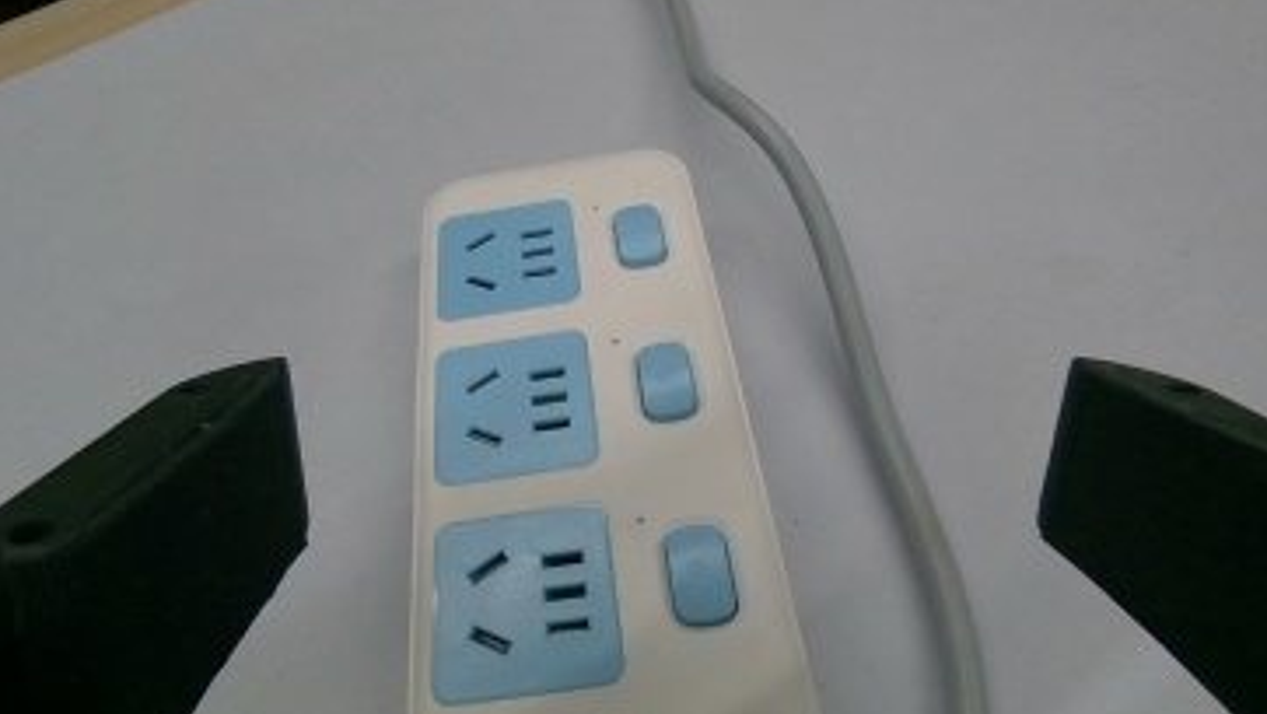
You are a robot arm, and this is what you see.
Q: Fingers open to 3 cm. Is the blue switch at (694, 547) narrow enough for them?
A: yep
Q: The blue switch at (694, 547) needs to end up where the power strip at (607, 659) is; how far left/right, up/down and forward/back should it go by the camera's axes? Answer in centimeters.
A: left: 1.6 cm, then down: 1.8 cm, then back: 0.8 cm
